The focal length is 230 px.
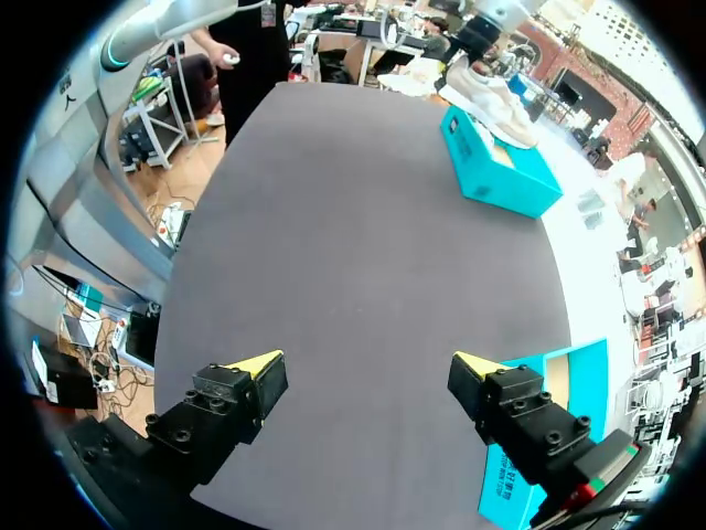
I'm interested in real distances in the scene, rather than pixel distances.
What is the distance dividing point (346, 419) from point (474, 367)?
302mm

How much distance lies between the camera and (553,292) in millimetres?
494

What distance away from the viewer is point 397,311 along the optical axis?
39.8 cm

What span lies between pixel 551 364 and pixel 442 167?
606 millimetres

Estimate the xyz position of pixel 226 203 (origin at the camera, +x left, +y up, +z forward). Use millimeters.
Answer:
(310, 147, 421)

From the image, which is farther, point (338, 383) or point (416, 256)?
point (416, 256)

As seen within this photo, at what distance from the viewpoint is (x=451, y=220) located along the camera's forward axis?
0.506 meters

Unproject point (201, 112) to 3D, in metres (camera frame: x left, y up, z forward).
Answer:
(1.646, 1.561, 1.409)

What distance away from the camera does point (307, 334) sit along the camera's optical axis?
356mm

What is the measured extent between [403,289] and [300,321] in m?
0.188

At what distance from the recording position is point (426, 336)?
38.9 centimetres

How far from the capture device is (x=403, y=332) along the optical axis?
0.384 m

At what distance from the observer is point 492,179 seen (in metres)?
0.474

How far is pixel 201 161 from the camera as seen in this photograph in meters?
1.368

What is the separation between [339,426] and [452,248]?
406 mm

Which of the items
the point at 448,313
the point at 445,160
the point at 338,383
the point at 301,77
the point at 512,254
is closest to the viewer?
the point at 338,383

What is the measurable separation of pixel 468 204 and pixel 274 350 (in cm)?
54.4

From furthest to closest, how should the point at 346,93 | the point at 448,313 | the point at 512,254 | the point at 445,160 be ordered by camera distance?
the point at 346,93
the point at 445,160
the point at 512,254
the point at 448,313

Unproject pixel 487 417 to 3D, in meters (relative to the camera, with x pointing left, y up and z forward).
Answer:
(-0.046, -0.058, 0.069)

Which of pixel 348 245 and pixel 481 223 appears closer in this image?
pixel 348 245

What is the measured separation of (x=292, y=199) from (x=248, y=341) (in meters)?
0.294

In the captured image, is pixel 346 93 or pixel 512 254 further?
pixel 346 93

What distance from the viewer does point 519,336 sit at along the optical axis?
42.2cm
